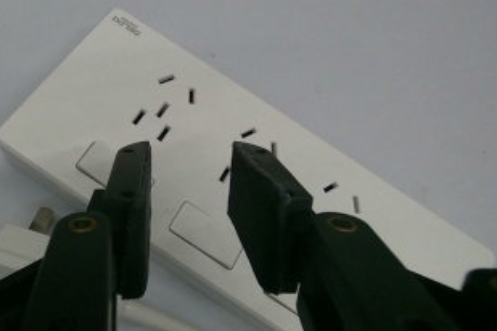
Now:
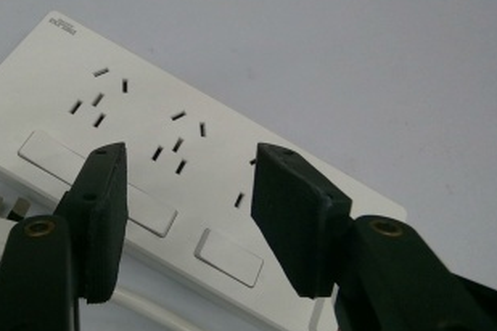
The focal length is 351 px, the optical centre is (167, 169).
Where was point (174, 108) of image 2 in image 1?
[244, 124]
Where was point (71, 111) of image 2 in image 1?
[134, 121]
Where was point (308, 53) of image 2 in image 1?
[378, 68]
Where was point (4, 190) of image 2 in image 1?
[56, 203]
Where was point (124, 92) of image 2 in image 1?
[191, 103]
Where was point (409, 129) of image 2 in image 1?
[487, 158]
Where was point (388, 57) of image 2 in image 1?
[465, 75]
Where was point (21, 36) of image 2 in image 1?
[76, 32]
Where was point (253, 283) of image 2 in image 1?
hidden
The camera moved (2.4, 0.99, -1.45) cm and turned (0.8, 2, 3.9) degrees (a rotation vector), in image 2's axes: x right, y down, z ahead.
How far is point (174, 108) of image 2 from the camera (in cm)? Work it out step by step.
Same point in image 1: (244, 124)
Lens distortion: small
Corrected for the turn = (244, 124) rotated by (-0.8, -2, -3.9) degrees = (228, 125)
Shift in x = 228 - 174 = 54 px
Pixels from centre = 228 - 167 = 61 px
Depth = (focal length · move right - pixels from centre · move ahead) / shift = (351 · 2.4 - 61 · (-1.45)) / 54 = (842.4 - (-88.45)) / 54 = 930.85 / 54 = 17.2 cm
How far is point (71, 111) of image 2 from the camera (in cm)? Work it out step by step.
Same point in image 1: (134, 121)
Lens distortion: small
Corrected for the turn = (134, 121) rotated by (-0.8, -2, -3.9) degrees = (119, 129)
Shift in x = 119 - 71 = 48 px
Pixels from centre = 119 - 167 = -48 px
Depth = (focal length · move right - pixels from centre · move ahead) / shift = (351 · 2.4 - (-48) · (-1.45)) / 48 = (842.4 - 69.6) / 48 = 772.8 / 48 = 16.1 cm
